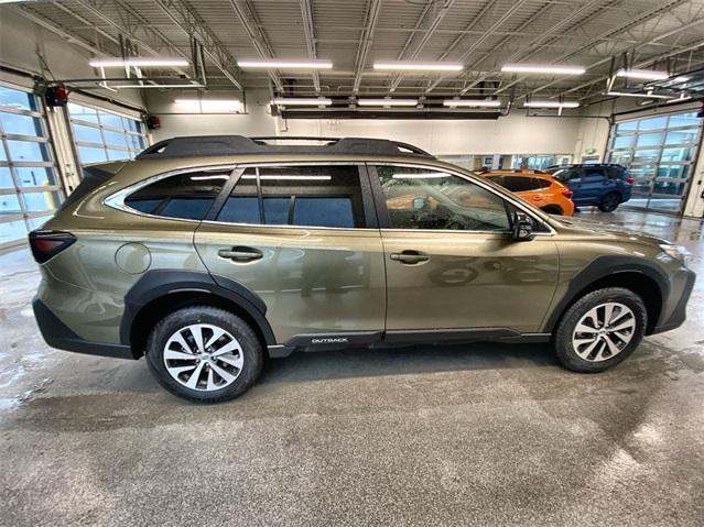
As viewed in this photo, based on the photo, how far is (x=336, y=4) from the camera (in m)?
6.77

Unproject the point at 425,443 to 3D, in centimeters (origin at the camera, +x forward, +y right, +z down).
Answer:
(179, 40, 99)

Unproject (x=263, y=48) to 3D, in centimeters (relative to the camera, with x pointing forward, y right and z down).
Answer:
(864, -233, -567)

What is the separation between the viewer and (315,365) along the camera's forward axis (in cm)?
256

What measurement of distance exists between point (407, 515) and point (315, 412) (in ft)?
2.63

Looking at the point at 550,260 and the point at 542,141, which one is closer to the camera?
the point at 550,260

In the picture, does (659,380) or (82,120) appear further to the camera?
(82,120)

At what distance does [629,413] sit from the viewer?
6.57ft

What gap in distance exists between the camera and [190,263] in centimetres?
186

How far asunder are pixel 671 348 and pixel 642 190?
14676 mm

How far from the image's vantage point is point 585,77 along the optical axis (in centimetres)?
1262

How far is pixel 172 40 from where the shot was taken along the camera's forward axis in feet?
29.0

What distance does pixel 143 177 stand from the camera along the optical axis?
1.94 m

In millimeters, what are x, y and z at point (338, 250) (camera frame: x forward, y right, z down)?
(1950, -80, -78)

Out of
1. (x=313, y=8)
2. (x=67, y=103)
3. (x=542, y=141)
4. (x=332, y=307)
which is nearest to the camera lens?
(x=332, y=307)

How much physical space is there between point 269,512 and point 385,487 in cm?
53

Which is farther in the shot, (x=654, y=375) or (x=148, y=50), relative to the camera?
(x=148, y=50)

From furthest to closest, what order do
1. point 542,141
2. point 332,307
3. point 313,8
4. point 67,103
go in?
point 542,141
point 67,103
point 313,8
point 332,307

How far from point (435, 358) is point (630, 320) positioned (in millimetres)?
1386

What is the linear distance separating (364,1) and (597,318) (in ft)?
24.2

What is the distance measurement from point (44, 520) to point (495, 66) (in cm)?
1297

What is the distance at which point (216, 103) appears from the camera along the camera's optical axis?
42.7ft

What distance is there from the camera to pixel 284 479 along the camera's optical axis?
5.21ft
